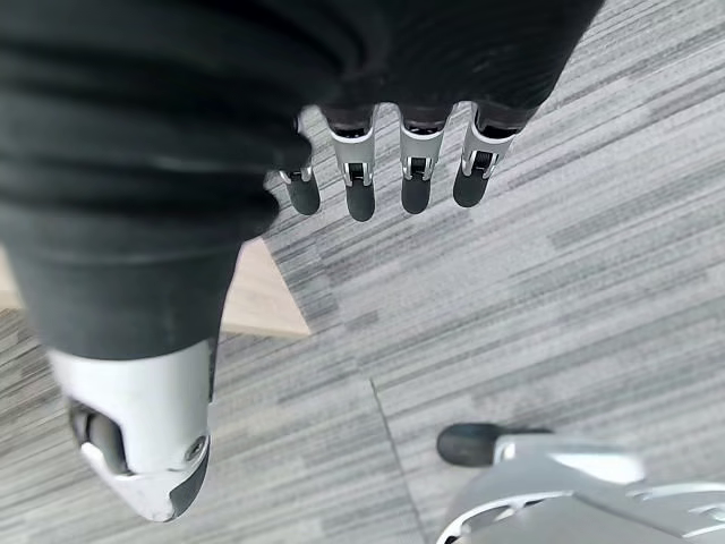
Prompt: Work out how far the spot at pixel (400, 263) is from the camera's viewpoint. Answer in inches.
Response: 25 in.

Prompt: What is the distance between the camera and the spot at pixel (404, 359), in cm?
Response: 61 cm.

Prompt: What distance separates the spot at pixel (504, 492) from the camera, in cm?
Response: 31 cm.

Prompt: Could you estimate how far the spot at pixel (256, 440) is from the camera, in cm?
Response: 67 cm.

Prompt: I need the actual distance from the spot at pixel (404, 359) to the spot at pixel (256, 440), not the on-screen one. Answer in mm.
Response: 316 mm.

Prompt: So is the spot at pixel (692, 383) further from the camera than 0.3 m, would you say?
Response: Yes.

